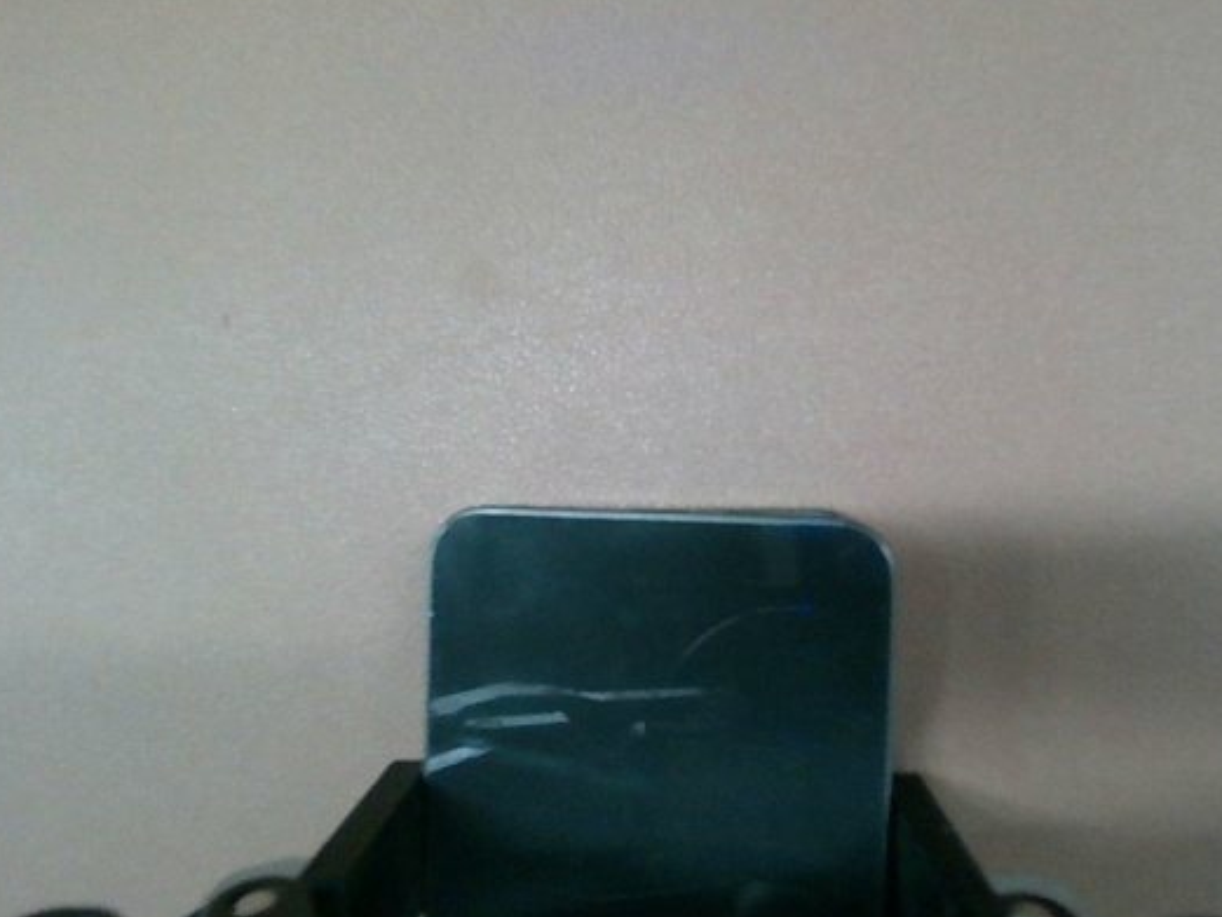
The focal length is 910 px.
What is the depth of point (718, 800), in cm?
14.0
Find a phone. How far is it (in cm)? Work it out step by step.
Position in the image: (660, 772)
Edges: (425, 765), (889, 775)
Apparent size = √((889 - 425)² + (775 - 765)²) = 464 px
Physical size ≈ 7.3 cm
Distance from the camera = focal length · physical size / apparent size = 910 · 7.3 / 464 = 14.3 cm
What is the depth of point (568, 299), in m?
0.160
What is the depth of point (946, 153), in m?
0.152
